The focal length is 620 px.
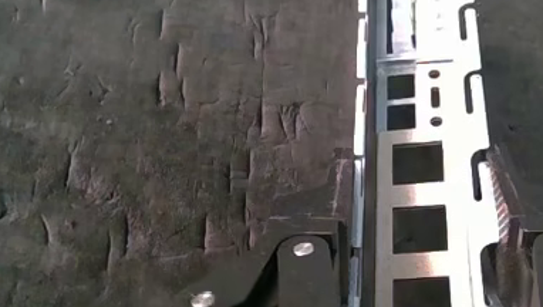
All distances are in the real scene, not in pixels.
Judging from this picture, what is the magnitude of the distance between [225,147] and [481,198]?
0.067 meters

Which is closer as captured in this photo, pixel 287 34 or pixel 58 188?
pixel 58 188

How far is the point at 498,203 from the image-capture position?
0.134 metres

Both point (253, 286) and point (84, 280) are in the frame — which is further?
point (84, 280)

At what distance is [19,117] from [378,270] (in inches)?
3.47

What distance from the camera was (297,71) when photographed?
0.182 metres

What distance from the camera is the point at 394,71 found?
17.8cm

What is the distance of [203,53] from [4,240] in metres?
0.067

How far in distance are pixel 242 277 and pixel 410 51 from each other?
0.312ft

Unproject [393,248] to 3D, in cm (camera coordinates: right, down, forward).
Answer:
(3.0, 2.3, 15.1)

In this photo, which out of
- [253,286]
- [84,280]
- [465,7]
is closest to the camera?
[253,286]

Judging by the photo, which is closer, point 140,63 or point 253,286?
point 253,286

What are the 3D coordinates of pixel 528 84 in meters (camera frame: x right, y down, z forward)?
(0.098, -0.027, 0.223)

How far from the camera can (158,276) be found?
145mm

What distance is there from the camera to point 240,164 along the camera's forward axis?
0.164 metres

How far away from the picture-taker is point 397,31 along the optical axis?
0.184 meters

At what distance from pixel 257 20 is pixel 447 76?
0.057 meters

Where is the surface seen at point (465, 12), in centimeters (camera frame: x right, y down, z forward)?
(5.8, -4.2, 17.8)

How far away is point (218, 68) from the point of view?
0.171 meters

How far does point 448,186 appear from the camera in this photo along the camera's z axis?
0.503ft

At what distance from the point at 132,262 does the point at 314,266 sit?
49mm

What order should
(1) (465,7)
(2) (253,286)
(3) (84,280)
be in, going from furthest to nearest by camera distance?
(1) (465,7) → (3) (84,280) → (2) (253,286)

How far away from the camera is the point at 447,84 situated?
170mm
